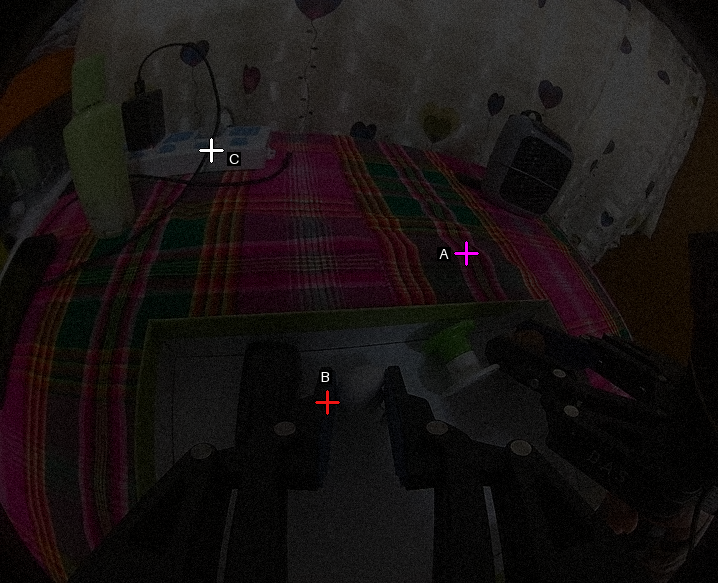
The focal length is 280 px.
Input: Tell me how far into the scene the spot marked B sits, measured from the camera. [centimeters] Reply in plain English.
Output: Looks like 9.5cm.
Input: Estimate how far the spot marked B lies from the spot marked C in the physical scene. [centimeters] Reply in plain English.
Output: It comes to 25.7cm.
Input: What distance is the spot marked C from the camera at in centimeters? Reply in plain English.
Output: It's roughly 21.2cm from the lens.
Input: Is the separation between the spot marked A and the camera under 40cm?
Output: Yes.
